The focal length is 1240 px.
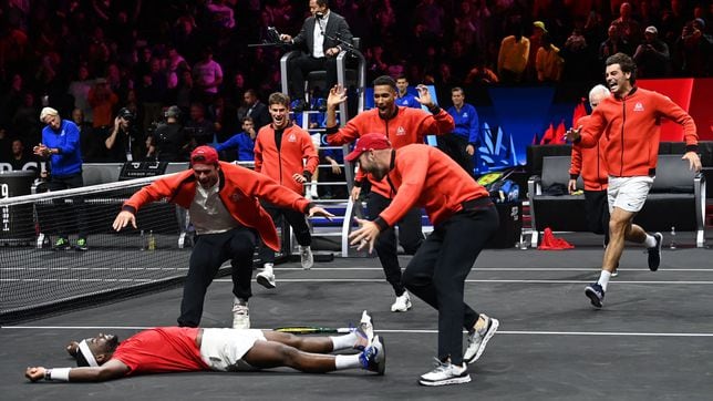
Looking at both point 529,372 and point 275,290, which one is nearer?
point 529,372

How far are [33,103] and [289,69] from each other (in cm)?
902

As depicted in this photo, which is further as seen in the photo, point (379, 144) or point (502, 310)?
point (502, 310)

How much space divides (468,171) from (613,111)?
9.10 m

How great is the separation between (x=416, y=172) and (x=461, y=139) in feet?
42.2

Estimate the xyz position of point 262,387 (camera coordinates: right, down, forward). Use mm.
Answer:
(-638, 1273, 8445)

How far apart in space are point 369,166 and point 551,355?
7.37ft

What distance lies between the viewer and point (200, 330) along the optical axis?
8.75m

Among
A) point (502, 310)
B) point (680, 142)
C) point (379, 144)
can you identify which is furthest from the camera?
point (680, 142)

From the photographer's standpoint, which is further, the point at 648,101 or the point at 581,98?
the point at 581,98

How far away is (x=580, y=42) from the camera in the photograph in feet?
72.0

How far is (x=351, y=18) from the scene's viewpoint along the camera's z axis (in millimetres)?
24109

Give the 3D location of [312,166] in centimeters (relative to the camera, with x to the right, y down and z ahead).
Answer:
(-51, -39, 1437)

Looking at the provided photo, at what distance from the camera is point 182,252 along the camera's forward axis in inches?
722

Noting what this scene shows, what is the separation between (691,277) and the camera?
14.1m

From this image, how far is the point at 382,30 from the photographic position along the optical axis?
24.0m

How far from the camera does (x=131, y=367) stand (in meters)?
8.73

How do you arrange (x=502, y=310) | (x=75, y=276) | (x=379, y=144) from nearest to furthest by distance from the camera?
(x=379, y=144) < (x=502, y=310) < (x=75, y=276)

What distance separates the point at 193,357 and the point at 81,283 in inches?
260

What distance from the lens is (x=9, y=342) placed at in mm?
10742

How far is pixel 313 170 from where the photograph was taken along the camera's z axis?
14359 millimetres

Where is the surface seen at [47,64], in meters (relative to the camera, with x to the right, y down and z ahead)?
(-6.29, -2.76, 25.14)

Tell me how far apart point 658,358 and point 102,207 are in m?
12.4
